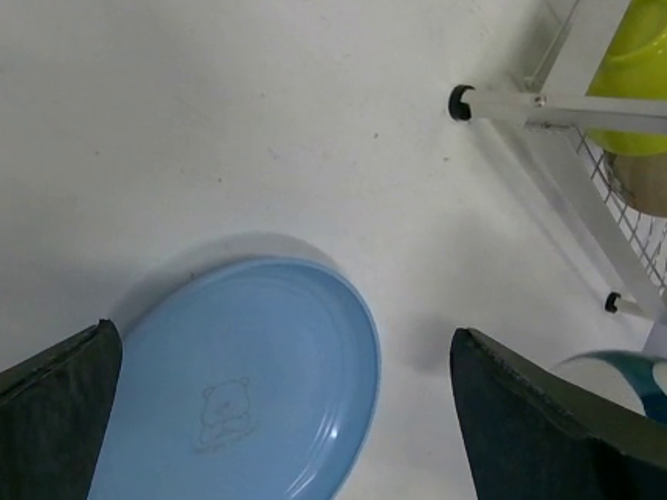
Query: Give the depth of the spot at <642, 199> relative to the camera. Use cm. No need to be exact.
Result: 46 centimeters
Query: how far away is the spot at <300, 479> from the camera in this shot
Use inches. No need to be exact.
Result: 15 inches
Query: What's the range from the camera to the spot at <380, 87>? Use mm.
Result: 369 millimeters
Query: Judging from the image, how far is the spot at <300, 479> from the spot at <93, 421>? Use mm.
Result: 287 millimeters
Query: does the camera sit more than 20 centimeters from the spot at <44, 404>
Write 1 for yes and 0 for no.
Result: 0
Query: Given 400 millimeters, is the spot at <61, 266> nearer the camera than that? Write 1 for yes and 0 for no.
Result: 1
